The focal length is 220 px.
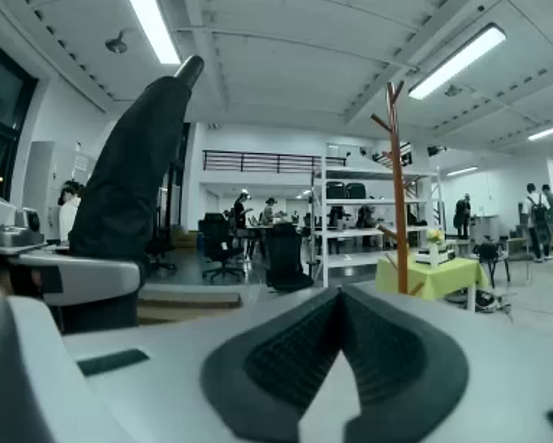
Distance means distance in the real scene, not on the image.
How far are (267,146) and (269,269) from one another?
12.636 feet

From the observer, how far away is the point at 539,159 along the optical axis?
92.23 inches

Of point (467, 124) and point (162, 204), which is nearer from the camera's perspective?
point (467, 124)

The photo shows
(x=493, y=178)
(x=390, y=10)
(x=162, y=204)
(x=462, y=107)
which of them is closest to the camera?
(x=390, y=10)

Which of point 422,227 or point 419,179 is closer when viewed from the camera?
point 422,227

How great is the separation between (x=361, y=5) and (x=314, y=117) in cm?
191.7

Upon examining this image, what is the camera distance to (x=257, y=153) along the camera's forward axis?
5.75 m

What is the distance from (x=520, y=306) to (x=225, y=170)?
6384 millimetres

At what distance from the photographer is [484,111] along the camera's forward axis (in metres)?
1.93

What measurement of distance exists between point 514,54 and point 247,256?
558.0cm

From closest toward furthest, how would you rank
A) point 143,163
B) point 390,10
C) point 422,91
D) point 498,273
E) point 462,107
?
point 143,163, point 390,10, point 422,91, point 462,107, point 498,273

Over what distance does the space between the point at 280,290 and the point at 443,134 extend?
11.912 feet

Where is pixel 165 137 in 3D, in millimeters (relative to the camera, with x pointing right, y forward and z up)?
(-119, 217, 81)

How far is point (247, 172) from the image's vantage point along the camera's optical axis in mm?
5832

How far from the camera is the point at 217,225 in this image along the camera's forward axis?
140.88 inches

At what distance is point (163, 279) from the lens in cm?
335.9

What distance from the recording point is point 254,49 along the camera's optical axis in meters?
1.75

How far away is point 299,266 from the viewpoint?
114.13 inches

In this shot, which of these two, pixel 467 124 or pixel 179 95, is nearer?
pixel 179 95

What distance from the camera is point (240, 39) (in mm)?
1631

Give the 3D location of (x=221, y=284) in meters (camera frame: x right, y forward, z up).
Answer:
(-0.768, 3.127, -0.875)

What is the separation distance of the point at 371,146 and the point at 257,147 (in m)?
3.70

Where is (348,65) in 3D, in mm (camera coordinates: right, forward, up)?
(676, 1818, 1629)
